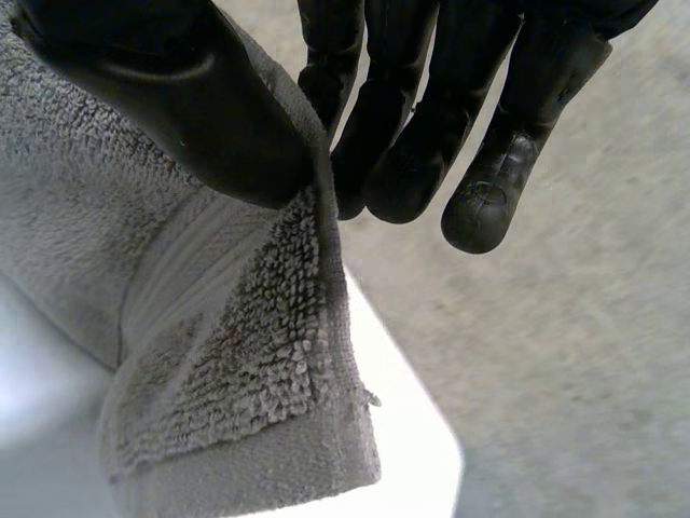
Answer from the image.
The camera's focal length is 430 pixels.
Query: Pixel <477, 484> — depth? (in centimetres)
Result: Roughly 74.4 centimetres.
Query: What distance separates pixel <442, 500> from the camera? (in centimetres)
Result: It's roughly 59.8 centimetres from the lens.
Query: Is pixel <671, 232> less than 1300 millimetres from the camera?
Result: Yes.
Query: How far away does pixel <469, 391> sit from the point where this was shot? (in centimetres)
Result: Approximately 72.7 centimetres.
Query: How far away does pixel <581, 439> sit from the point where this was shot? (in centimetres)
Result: 66.8 centimetres from the camera.
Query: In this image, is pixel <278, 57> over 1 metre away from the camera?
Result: No.
